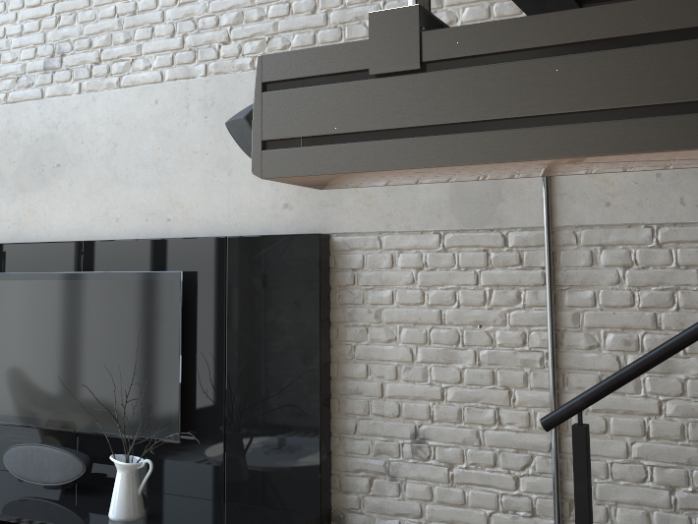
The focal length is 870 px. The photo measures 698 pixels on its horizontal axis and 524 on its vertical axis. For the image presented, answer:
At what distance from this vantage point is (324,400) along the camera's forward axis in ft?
12.4

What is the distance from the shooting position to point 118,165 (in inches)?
172

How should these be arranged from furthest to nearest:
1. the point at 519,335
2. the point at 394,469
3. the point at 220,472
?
the point at 220,472 > the point at 394,469 > the point at 519,335

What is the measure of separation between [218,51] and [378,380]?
5.69 feet

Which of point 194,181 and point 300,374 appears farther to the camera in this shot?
point 194,181

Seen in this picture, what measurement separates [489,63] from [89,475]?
4008 mm

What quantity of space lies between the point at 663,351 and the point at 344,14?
2.15 m

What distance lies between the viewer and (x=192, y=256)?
13.3 feet

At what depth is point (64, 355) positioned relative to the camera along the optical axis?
4289 millimetres

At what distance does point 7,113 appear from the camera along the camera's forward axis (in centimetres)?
473

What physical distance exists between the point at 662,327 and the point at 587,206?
0.51 m

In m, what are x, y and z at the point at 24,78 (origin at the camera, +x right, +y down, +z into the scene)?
(-1.80, -1.02, 4.69)

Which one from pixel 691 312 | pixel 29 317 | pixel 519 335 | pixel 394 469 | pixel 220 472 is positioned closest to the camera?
pixel 691 312

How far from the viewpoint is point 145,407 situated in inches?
160

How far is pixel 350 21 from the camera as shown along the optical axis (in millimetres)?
3801

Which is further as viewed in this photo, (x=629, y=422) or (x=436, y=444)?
(x=436, y=444)

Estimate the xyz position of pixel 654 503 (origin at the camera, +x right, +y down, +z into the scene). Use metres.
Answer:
(1.08, 0.85, 3.24)

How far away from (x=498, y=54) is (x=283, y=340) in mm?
3176

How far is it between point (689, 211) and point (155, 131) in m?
2.49

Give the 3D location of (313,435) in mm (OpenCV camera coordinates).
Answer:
(-153, 723, 3748)

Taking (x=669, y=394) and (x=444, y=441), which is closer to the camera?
(x=669, y=394)

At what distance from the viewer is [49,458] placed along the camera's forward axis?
4075 millimetres

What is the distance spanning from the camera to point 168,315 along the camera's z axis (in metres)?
4.01
